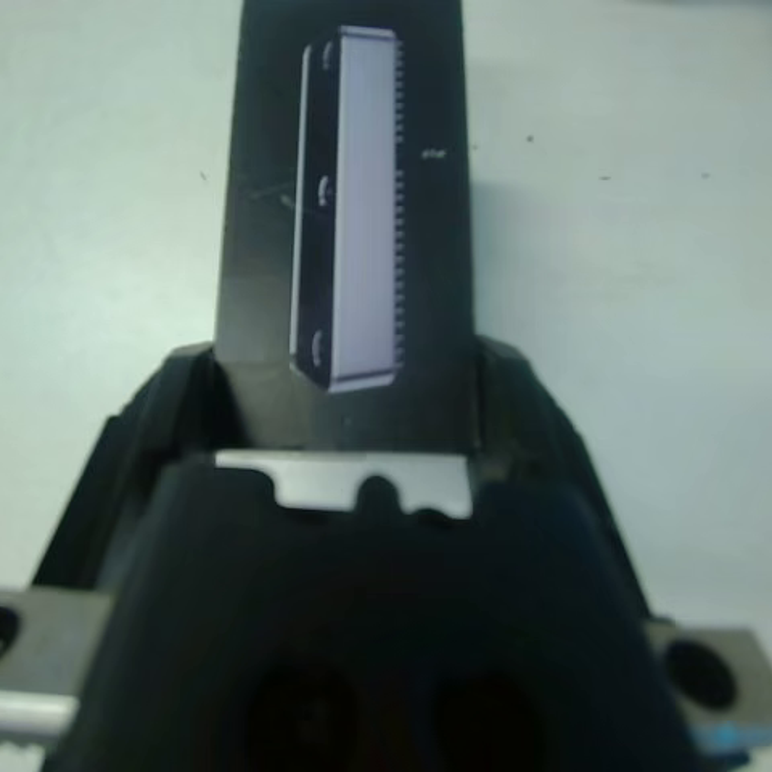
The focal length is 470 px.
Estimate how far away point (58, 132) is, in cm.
19.5
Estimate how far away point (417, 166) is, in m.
0.108
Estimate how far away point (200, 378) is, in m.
0.097
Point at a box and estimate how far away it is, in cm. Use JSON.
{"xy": [346, 306], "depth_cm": 10.3}
